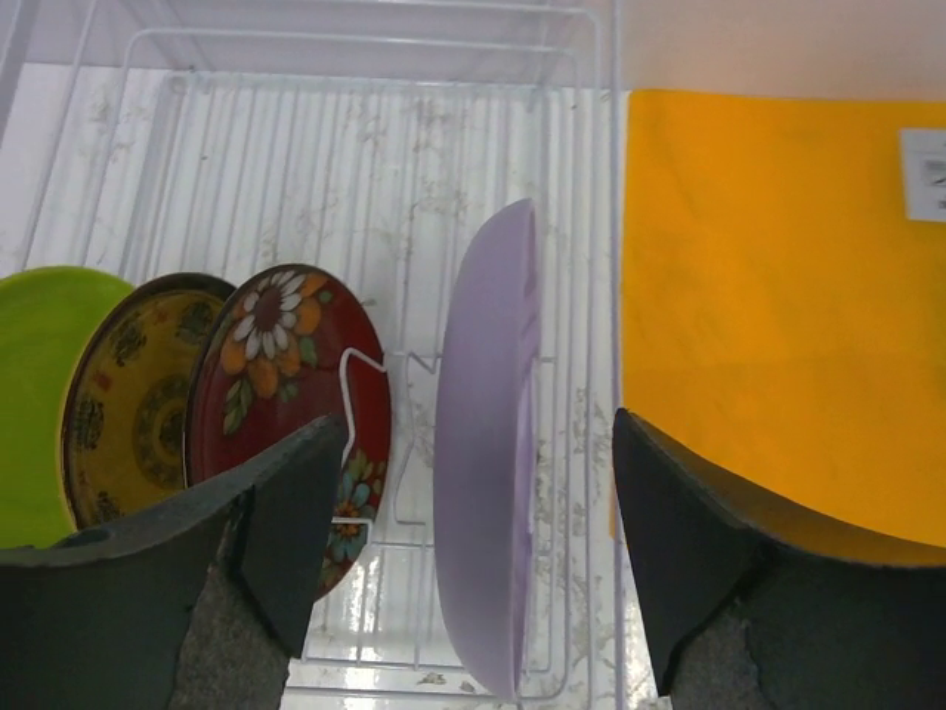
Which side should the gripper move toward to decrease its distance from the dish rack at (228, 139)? Left
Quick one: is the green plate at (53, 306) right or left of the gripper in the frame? Left
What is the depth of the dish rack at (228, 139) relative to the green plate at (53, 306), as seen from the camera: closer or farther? Farther
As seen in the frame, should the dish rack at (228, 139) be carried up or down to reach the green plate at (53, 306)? Down
